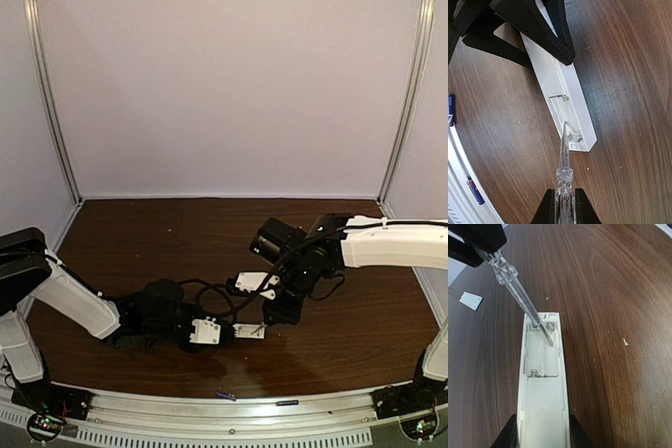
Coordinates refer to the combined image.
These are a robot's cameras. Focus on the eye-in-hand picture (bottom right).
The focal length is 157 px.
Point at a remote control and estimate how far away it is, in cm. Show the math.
Position in the image: (542, 378)
Edge pixels: (519, 382), (565, 379)
Span in the image = sqrt((565 - 519)^2 + (382 - 379)^2) = 46 px
True span: about 2.8 cm
Depth = focal length * true span / span in the image = 157 * 2.8 / 46 = 9.6 cm
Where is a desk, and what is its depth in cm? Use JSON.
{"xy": [612, 293], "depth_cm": 12.4}
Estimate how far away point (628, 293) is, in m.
0.114
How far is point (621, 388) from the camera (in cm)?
9.6
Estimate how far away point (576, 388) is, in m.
0.116
